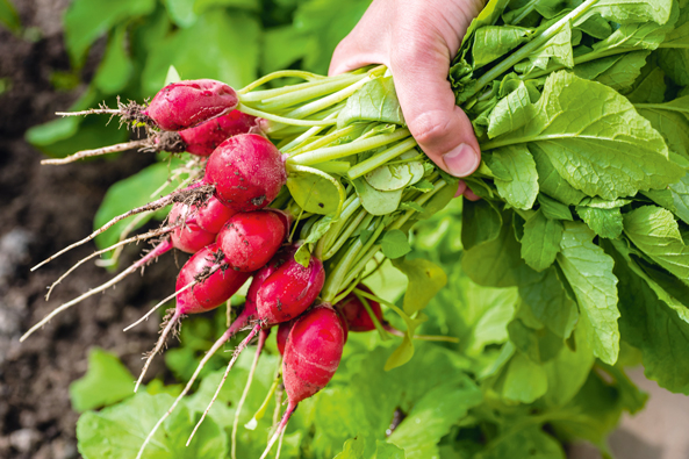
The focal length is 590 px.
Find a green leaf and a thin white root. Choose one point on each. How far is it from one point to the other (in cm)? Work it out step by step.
Green leaf: pixel (594, 138), depth: about 27.1 cm
Thin white root: pixel (110, 224), depth: about 27.8 cm
Offset in the image plane: about 22.7 cm
Depth offset = 27.8 - 27.1 = 0.7 cm
Distance = sqrt(offset in the image plane^2 + depth offset^2) = sqrt(22.7^2 + 0.7^2) = 22.7 cm
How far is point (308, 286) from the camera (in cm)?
29.2
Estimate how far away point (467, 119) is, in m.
0.295
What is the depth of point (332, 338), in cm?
29.7
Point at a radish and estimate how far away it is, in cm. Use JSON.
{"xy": [178, 141], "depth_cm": 31.2}
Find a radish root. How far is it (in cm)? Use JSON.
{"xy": [225, 375], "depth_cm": 27.8}
